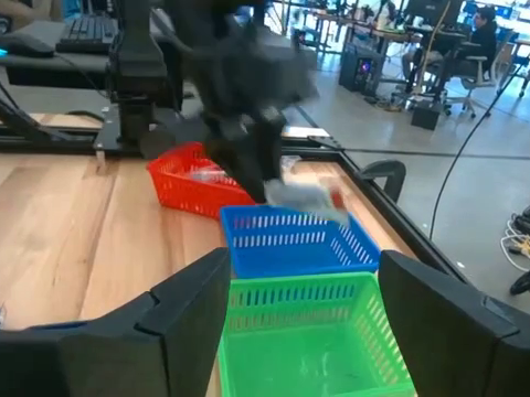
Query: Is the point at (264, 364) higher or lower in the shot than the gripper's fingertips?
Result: The point at (264, 364) is lower in the shot.
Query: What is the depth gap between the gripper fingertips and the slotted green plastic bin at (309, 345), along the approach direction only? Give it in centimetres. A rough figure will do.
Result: About 16 cm, forward only.
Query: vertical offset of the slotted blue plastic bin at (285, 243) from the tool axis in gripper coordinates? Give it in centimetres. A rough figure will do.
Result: In the tool frame, the vertical correction needed to align with the slotted blue plastic bin at (285, 243) is 15 cm down.
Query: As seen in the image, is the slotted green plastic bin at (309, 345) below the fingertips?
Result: Yes.
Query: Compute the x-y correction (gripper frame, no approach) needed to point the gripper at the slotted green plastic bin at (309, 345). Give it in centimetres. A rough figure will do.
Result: You'd move 2 cm to the right and 18 cm down.
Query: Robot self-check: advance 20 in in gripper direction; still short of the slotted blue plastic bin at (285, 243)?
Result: no
